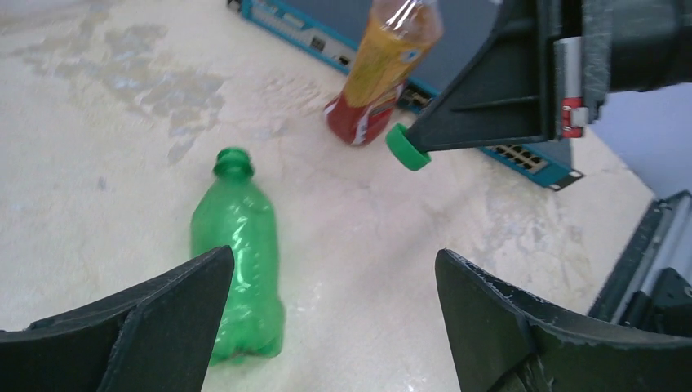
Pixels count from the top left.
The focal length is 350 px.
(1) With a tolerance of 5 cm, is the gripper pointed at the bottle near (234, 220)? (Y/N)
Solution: N
